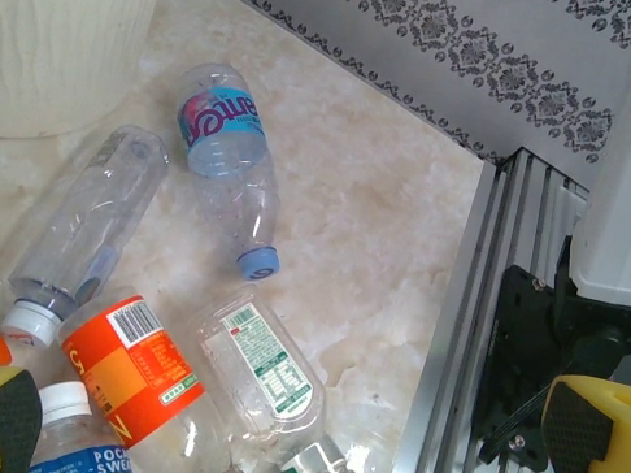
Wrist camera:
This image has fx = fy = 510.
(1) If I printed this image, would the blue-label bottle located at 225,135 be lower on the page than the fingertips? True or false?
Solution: False
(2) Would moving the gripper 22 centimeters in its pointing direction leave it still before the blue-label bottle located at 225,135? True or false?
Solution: True
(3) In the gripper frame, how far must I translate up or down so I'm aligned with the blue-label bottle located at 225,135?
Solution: Down by 6 centimeters
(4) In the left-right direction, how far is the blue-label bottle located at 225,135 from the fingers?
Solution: Left by 5 centimeters
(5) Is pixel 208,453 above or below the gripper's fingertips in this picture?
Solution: Below
